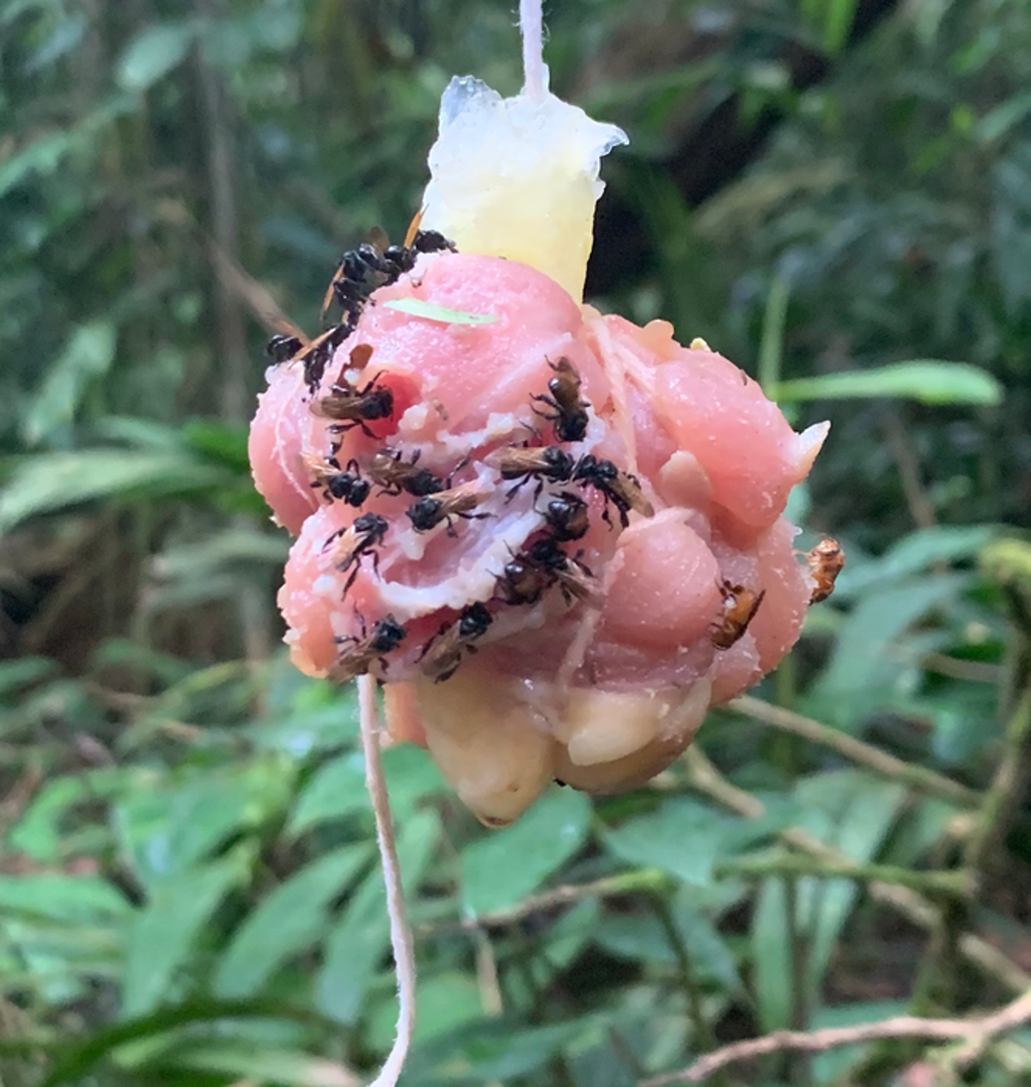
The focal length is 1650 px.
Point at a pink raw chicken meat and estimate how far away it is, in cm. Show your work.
Location: (629, 575)
Endpoints: (333, 357), (729, 697)
Span in the image = √((729 − 333)² + (697 − 357)²) = 522 px
Actual span ≈ 6.3 cm
Depth = focal length × actual span ÷ span in the image = 1650 × 6.3 ÷ 522 = 19.9 cm
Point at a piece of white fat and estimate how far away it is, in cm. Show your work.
Location: (517, 179)
Endpoints: (446, 89), (584, 274)
Span in the image = √((584 − 446)² + (274 − 89)²) = 231 px
Actual span ≈ 3.0 cm
Depth = focal length × actual span ÷ span in the image = 1650 × 3.0 ÷ 231 = 21.4 cm
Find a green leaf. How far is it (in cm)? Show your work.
Location: (900, 385)
Endpoints: (775, 389), (998, 382)
Span in the image = √((998 − 775)² + (389 − 382)²) = 223 px
Actual span ≈ 4.8 cm
Depth = focal length × actual span ÷ span in the image = 1650 × 4.8 ÷ 223 = 35.5 cm
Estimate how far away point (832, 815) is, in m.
0.349
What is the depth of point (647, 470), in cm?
20.4
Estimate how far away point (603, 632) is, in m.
0.200
